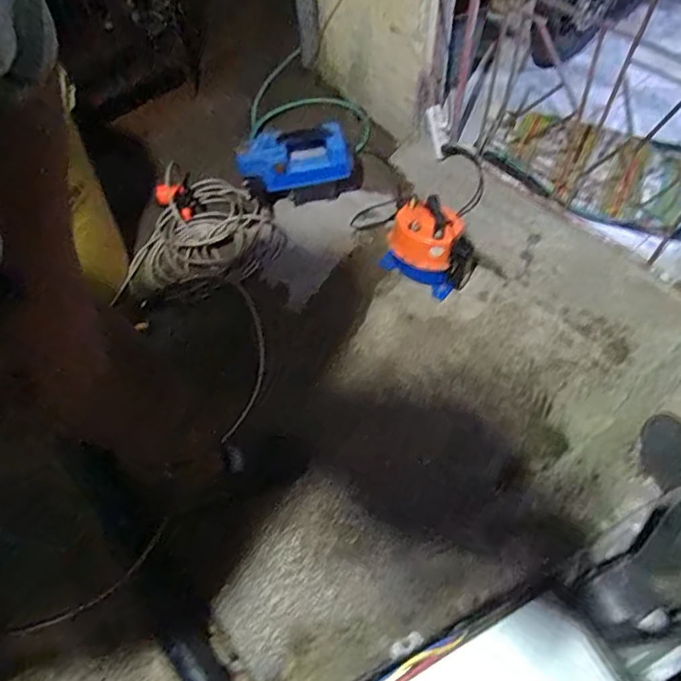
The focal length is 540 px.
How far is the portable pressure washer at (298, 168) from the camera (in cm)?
154.0
